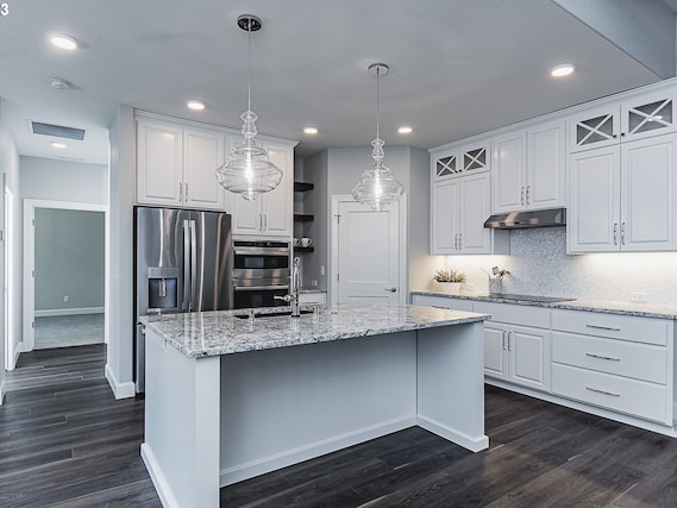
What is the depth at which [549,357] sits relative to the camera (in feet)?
12.2

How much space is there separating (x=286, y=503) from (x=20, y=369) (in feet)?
13.7

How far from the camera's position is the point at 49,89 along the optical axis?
11.4 ft

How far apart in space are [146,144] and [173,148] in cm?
24

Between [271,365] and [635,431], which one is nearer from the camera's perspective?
[271,365]

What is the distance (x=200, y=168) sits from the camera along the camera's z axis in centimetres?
433

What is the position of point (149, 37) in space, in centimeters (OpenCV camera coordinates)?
(-117, -133, 261)

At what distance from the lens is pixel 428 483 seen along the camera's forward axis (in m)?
2.40

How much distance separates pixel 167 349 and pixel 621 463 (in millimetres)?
2802

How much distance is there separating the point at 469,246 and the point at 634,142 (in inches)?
72.5

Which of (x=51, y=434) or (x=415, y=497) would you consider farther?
(x=51, y=434)

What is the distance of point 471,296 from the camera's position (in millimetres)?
4408

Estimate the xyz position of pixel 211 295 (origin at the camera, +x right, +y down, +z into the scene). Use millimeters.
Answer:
(-1258, 411, 4186)

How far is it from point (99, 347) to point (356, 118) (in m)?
4.82

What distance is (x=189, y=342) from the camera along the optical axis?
1.90 m

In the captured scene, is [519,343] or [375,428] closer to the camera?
[375,428]

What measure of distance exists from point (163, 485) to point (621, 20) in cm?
394

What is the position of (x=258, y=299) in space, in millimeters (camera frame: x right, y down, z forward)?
(-865, 490, 4599)

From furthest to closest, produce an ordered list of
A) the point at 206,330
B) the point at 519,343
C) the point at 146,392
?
1. the point at 519,343
2. the point at 146,392
3. the point at 206,330

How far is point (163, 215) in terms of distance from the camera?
3.95m

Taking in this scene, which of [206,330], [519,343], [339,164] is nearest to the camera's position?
[206,330]

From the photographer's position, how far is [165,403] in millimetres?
2290

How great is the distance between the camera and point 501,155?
4.49 m
